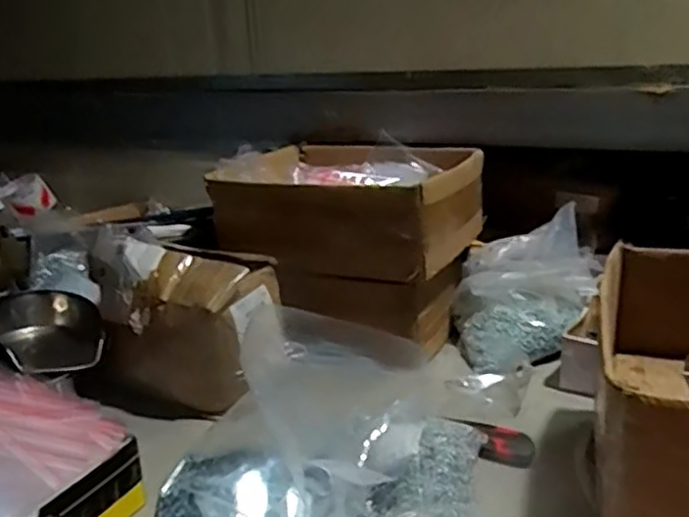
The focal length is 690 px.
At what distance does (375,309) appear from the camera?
84.7 cm

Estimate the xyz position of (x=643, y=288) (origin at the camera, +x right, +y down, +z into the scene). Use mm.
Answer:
(299, 30, 692)

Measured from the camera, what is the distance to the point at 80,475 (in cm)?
57.0

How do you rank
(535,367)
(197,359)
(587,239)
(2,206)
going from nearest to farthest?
1. (197,359)
2. (535,367)
3. (587,239)
4. (2,206)

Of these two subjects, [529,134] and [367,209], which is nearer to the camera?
[367,209]

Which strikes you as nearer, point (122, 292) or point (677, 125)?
point (122, 292)

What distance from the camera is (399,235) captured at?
0.795 metres

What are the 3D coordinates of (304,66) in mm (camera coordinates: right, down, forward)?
(-70, -341, 1226)

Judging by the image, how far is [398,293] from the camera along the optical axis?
33.53 inches

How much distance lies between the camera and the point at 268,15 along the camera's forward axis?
3.854 ft

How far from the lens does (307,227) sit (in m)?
0.854

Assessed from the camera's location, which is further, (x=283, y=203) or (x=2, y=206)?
(x=2, y=206)

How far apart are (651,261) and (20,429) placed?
613 mm

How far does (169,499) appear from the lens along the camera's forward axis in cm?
55.9

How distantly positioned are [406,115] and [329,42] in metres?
0.269

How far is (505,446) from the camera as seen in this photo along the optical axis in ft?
2.263

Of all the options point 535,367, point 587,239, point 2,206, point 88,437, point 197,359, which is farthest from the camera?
point 2,206

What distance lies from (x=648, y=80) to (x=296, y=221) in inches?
18.50

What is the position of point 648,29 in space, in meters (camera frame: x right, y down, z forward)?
(0.385, -0.289, 0.876)

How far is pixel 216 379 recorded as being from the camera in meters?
0.762

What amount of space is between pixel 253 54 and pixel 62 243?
465 millimetres

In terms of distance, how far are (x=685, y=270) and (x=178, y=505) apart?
20.33 inches

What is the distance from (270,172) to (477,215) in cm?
30.1
